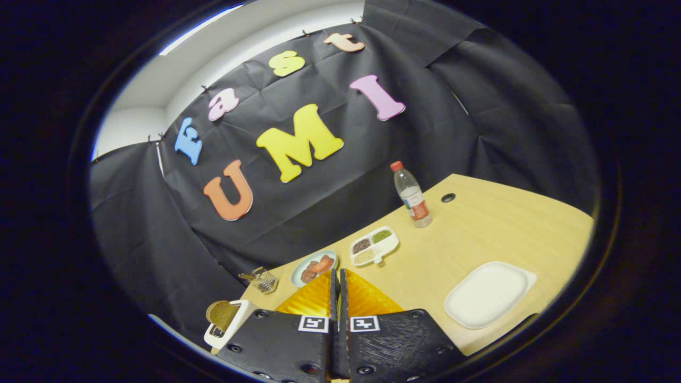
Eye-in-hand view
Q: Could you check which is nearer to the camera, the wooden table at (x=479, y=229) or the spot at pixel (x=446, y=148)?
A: wooden table at (x=479, y=229)
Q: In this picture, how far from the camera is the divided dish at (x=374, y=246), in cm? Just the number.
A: 51.9
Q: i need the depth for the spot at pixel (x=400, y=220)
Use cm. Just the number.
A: 61.4
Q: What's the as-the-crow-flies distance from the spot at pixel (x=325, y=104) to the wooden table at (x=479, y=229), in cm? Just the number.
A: 85.4
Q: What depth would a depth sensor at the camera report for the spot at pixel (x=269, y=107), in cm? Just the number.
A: 71.7
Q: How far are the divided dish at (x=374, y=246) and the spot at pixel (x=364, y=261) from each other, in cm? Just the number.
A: 7.2
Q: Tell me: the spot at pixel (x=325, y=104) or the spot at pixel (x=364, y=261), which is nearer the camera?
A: spot at pixel (x=364, y=261)
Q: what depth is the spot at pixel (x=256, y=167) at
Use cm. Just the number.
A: 77.5
